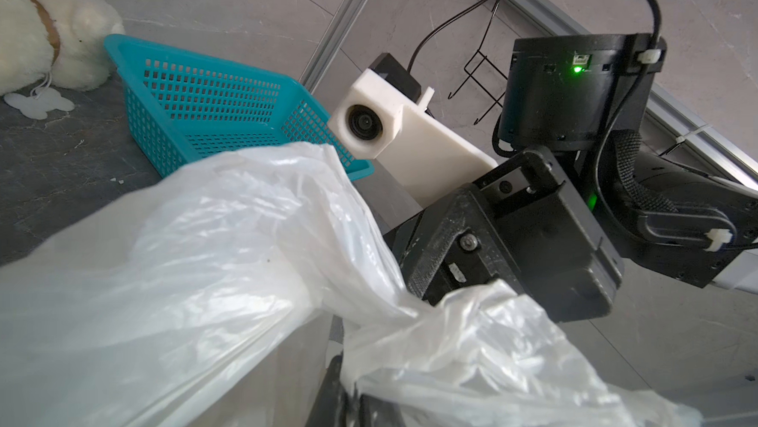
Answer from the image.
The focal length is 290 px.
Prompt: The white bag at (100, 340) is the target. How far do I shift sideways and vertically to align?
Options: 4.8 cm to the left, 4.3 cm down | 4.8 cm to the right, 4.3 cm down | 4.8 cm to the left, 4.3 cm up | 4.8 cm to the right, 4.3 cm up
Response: 4.8 cm to the left, 4.3 cm up

